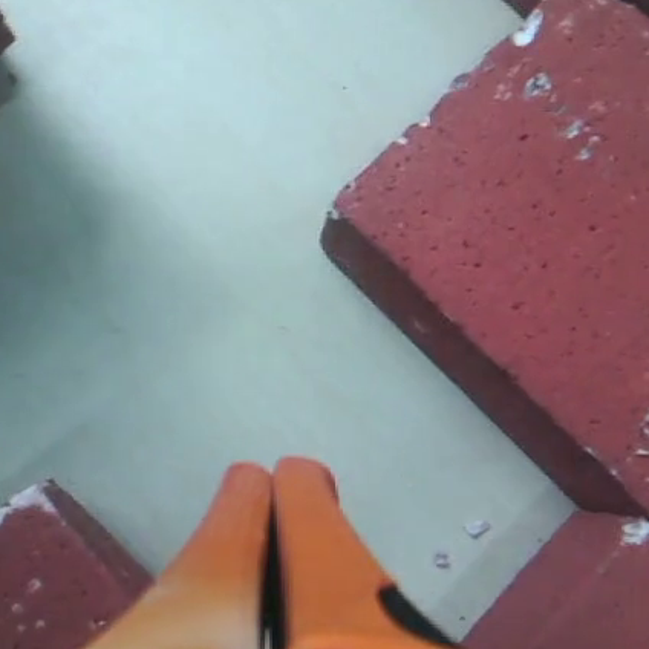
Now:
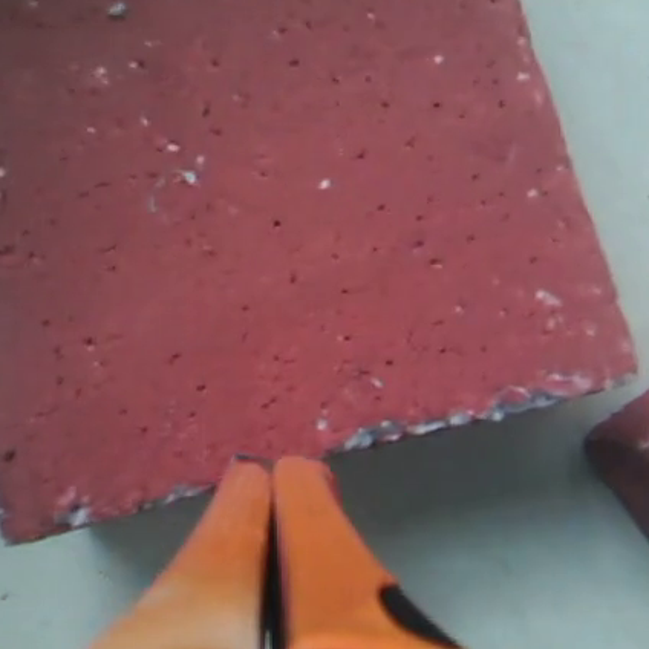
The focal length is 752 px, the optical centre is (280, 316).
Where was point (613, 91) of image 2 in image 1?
[324, 31]
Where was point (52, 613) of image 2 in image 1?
out of view
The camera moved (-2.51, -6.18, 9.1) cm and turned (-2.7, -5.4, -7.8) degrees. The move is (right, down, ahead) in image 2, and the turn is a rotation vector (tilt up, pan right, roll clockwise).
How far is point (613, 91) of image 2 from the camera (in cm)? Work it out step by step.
In image 1: (324, 31)
Lens distortion: small
With the camera's turn undone = (324, 31) rotated by (2.7, 5.4, 7.8) degrees = (439, 0)
Disparity in x = 439 − 613 = -174 px
Pixels from centre = 439 − 280 = 159 px
Depth = (focal length × move right − pixels from centre × move ahead) / disparity = (752 × (-2.51) − 159 × 9.1) / (-174) = (-1887.52 − 1446.9) / (-174) = -3334.42 / (-174) = 19.2 cm
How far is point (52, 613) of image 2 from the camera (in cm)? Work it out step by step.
In image 1: out of view, so can't triangulate
Depth ≈ 17.9 cm
